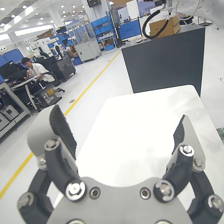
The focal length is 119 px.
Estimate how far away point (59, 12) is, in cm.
602.0
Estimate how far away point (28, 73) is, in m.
2.815
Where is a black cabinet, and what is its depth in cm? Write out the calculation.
Pixel: (165, 59)
Endpoints: (123, 58), (203, 61)
Apparent span = sqrt((203 - 123)^2 + (61 - 58)^2) = 80 px
True span: about 75.0 cm
Depth = focal length * true span / apparent span = 119 * 75.0 / 80 = 111.6 cm
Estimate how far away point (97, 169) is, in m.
0.472
